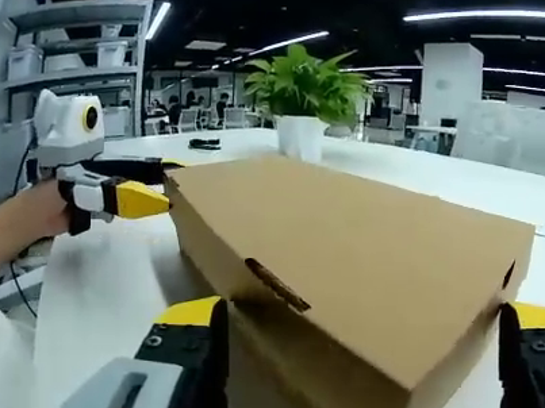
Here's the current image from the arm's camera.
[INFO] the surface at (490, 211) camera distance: 0.378 meters.
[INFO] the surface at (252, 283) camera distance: 0.109 meters.
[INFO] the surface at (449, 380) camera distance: 0.069 meters.
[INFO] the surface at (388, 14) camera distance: 3.313 meters.
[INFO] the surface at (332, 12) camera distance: 3.635 meters.
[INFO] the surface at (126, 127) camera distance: 2.101 meters.
